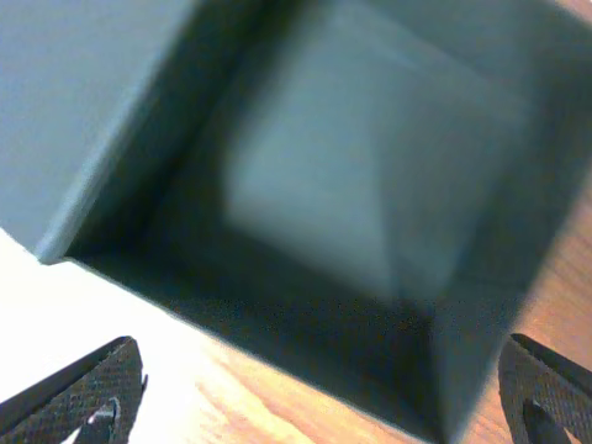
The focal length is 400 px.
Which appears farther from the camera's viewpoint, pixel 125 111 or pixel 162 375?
pixel 162 375

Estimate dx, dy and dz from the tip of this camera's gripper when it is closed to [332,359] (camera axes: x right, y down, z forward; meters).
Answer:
(0.017, 0.046, 0.138)

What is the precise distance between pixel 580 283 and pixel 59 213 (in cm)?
29.3

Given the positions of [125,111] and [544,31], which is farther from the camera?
[544,31]

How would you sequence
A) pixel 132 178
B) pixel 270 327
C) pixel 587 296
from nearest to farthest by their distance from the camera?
pixel 132 178 → pixel 270 327 → pixel 587 296

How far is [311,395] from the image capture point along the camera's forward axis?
24.2 centimetres

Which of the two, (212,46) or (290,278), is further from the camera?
(290,278)

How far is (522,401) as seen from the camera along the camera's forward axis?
0.080 metres

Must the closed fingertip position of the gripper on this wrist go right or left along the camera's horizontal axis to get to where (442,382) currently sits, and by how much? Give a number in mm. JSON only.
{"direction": "right", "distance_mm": 70}

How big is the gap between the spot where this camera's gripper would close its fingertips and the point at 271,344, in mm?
106

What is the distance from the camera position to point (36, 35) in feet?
0.525

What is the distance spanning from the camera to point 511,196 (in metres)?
0.232

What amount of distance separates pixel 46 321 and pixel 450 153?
0.260 meters

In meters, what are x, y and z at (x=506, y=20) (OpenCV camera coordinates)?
(0.111, -0.106, 0.203)

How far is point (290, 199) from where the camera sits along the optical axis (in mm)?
241

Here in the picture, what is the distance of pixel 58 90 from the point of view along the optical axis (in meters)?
0.160

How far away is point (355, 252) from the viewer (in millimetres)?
243

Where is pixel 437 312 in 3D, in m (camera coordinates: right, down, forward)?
(0.087, 0.056, 0.244)

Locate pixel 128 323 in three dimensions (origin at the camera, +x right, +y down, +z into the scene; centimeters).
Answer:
(-9.7, 5.9, 23.7)

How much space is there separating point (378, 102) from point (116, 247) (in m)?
0.170

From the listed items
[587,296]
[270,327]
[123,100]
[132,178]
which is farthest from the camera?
[587,296]

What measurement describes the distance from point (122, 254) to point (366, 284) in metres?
0.139

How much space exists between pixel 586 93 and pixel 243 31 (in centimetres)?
18.6

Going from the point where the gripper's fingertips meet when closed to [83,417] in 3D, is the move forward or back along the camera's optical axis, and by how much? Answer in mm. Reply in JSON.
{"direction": "back", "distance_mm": 18}

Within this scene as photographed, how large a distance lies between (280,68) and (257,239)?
0.104 meters

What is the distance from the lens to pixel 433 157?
0.244m

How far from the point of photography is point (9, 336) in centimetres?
23.4
